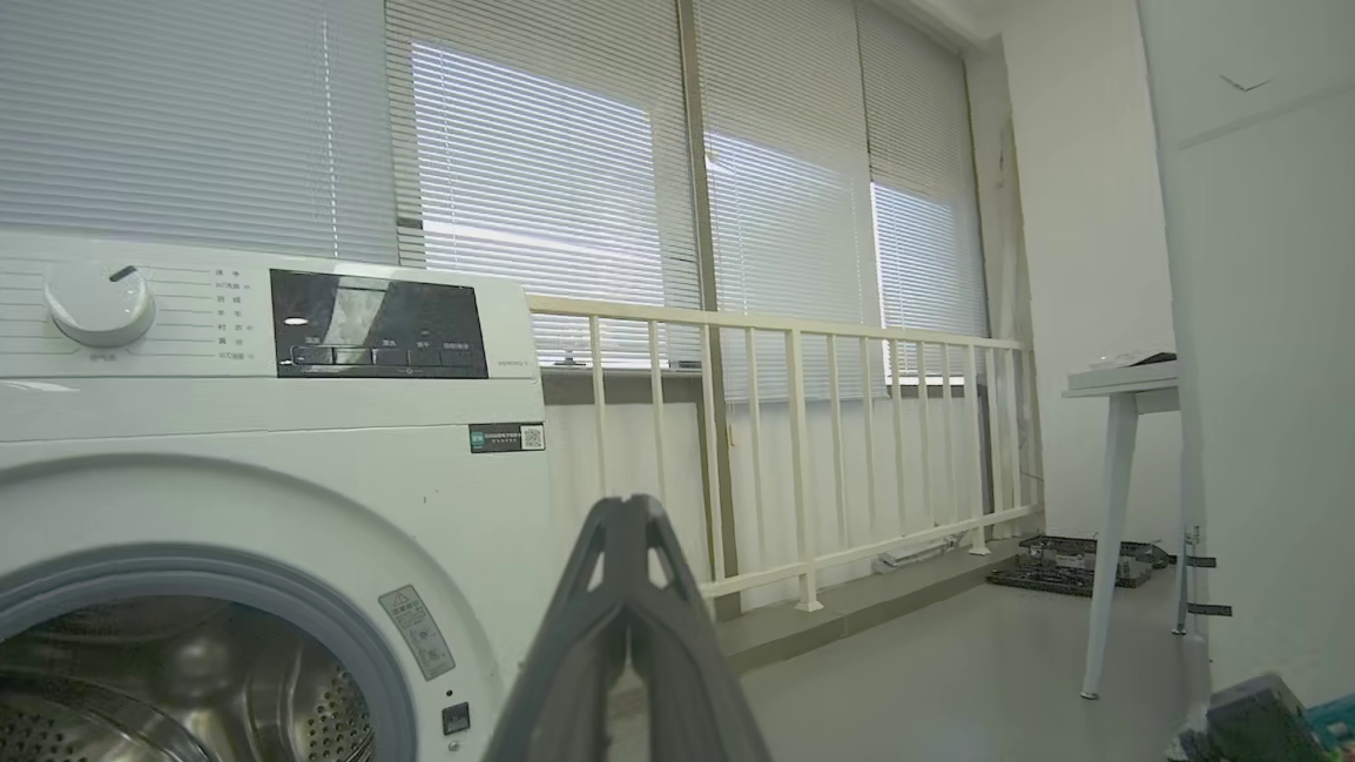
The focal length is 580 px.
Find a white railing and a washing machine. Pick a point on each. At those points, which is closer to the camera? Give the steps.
White railing: at (1005, 359), depth ≈ 241.6 cm
Washing machine: at (228, 561), depth ≈ 38.0 cm
Comparison: 38.0 < 241.6
Closer to the camera: washing machine
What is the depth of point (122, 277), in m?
0.350
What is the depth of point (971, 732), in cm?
118.7
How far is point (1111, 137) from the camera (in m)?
2.258
